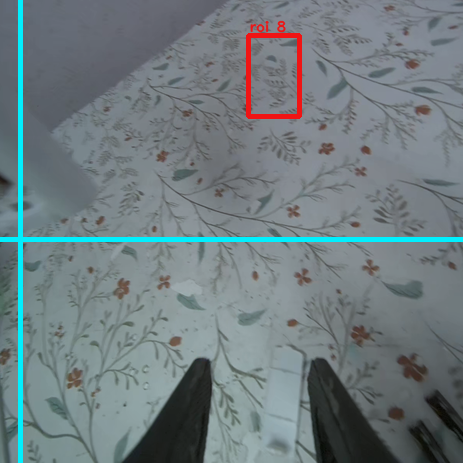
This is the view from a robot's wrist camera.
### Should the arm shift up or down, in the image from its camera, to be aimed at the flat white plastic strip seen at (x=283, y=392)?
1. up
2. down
2.

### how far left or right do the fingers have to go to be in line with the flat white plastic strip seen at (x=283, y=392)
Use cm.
Right: 1.8 cm.

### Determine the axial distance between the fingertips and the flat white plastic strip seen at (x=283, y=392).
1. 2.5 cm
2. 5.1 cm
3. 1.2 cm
2.

